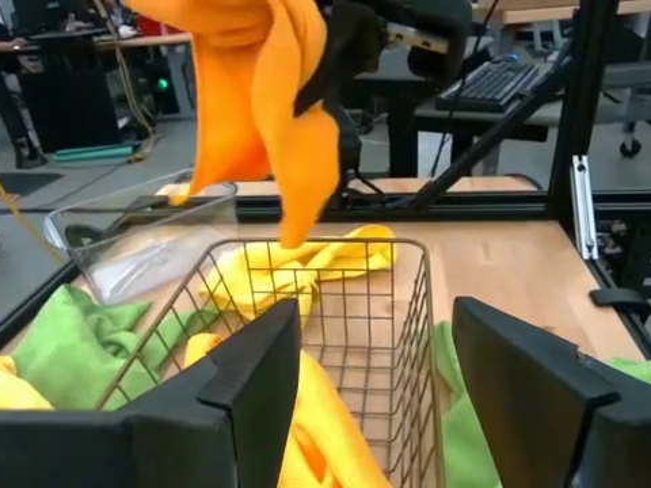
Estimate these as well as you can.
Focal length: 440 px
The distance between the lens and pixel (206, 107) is 29.5 cm.
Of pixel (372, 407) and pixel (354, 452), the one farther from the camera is pixel (372, 407).
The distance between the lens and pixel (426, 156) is 121.1 cm.
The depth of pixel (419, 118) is 111.1 cm.
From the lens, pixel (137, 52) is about 496.0 cm away.
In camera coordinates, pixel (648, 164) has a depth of 295.5 cm.
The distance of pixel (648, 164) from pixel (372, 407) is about 341.6 cm.
